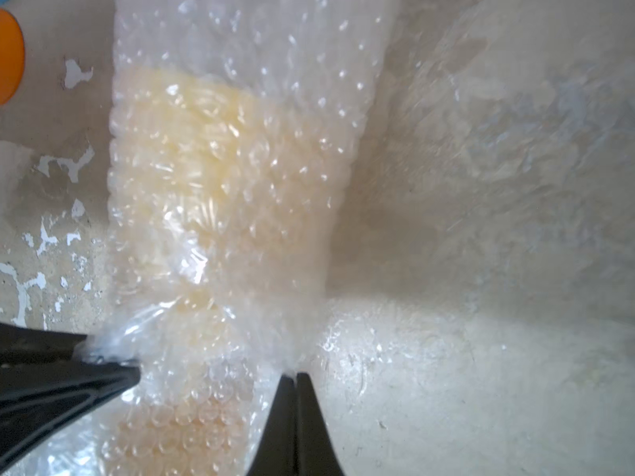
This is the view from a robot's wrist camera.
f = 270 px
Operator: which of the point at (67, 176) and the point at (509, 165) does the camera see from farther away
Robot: point at (67, 176)
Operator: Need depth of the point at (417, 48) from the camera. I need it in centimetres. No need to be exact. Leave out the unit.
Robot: 15
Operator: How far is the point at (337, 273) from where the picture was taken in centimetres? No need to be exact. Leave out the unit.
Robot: 16
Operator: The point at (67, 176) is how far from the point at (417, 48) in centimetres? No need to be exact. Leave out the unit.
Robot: 26
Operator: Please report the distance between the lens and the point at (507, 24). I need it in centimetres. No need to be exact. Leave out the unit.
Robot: 14
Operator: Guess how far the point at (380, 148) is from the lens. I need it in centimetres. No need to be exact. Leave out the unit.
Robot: 15
